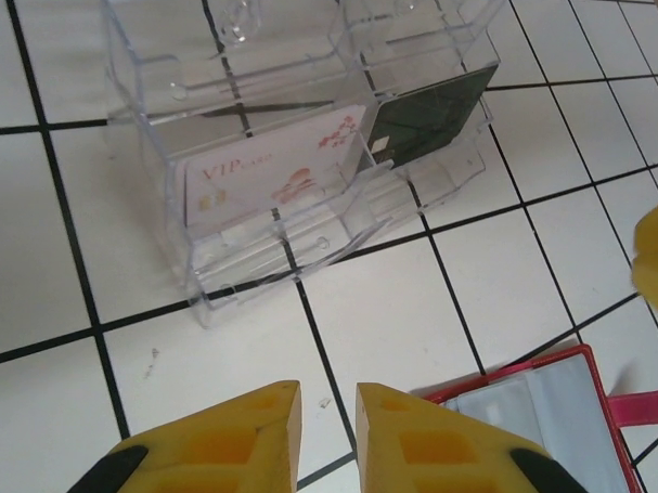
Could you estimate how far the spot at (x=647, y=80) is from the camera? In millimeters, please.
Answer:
479 millimeters
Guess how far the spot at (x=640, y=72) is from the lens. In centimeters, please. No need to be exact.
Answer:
48 centimeters
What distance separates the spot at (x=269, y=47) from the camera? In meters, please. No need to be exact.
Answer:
0.27 meters
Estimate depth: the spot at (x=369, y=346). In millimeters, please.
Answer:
242 millimeters
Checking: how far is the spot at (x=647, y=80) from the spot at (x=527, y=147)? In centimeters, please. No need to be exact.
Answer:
25 centimeters
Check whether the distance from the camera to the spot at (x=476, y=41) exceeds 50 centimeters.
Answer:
no
